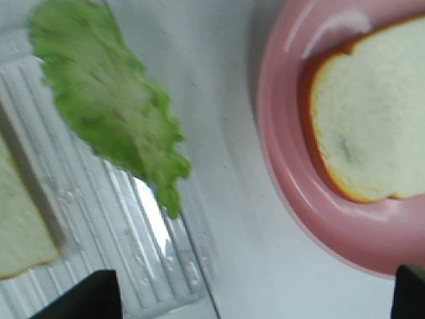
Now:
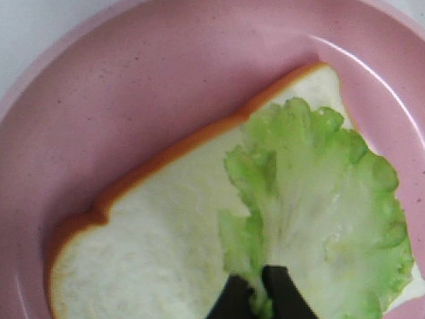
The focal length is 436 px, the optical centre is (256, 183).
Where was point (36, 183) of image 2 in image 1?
[308, 30]
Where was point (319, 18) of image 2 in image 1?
out of view
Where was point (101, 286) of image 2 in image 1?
[338, 92]
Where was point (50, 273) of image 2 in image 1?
[311, 77]
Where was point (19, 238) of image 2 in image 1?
[290, 60]
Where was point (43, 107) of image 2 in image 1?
out of view
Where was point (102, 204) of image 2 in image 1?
[347, 46]
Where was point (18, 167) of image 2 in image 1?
[305, 15]
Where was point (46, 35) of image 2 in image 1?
out of view
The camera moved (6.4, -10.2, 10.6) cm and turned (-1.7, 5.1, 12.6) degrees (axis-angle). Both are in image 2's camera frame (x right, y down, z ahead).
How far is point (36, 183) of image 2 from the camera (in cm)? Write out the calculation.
In image 1: (308, 30)
Lens distortion: small
With the camera's turn undone = (308, 30) rotated by (1.7, -5.1, -12.6) degrees = (233, 12)
Shift in x = 233 - 36 = 197 px
Pixels from centre = 233 - 256 = -23 px
Depth = (focal length · move right - pixels from centre · move ahead) / shift = (436 · 6.4 - (-23) · 10.6) / 197 = (2790.4 - (-243.8)) / 197 = 3034.2 / 197 = 15.4 cm
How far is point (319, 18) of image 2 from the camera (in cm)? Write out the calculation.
In image 1: out of view, so can't triangulate
Depth by eye ≈ 16.4 cm
